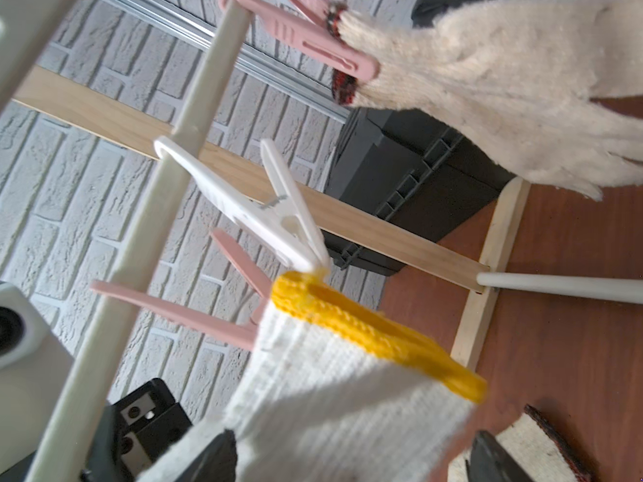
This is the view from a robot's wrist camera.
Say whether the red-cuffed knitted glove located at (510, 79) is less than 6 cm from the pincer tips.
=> no
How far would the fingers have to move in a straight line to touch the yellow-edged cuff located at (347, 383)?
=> approx 2.2 cm
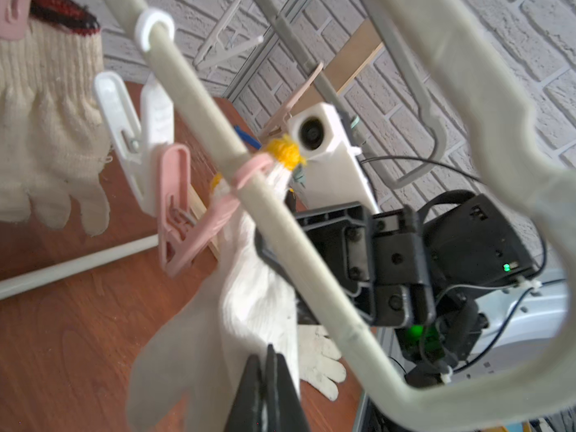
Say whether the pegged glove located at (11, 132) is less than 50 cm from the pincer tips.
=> yes
